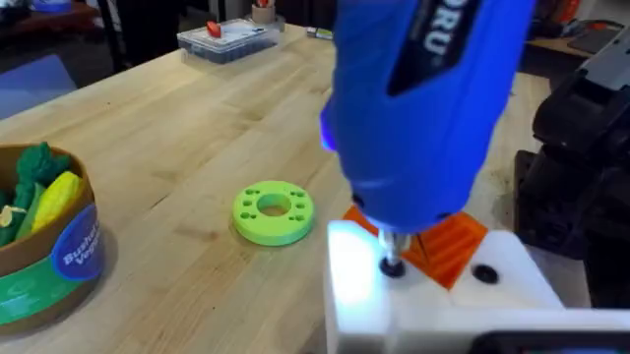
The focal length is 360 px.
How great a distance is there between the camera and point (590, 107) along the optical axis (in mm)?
351

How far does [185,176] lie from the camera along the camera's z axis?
1.473ft

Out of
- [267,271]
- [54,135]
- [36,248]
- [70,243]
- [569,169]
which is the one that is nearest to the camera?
[36,248]

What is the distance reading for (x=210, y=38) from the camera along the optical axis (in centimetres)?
76.0

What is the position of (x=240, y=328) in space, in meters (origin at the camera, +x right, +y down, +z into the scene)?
(-0.060, 0.124, 0.299)

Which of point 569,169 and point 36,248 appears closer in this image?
point 36,248

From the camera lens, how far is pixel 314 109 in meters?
0.617

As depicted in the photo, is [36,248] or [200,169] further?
[200,169]

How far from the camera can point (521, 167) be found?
0.500m

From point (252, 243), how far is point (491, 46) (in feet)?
1.010

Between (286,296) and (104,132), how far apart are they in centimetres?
37.6

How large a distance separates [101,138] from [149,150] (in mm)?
77

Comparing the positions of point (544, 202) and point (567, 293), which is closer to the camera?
point (567, 293)

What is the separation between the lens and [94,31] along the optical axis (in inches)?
126.04

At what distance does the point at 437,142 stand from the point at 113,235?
14.00 inches

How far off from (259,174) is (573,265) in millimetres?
370

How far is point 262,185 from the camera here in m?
0.415

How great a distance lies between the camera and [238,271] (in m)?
0.343

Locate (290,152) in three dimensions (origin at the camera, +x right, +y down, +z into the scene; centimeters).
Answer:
(-3.0, -3.9, 50.8)

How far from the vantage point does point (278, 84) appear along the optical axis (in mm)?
690

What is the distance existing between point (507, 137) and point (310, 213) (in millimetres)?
403

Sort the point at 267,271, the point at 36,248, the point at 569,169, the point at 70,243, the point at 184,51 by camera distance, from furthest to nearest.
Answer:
the point at 184,51, the point at 569,169, the point at 267,271, the point at 70,243, the point at 36,248

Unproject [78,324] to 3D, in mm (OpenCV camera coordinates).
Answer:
(-191, 117, 292)
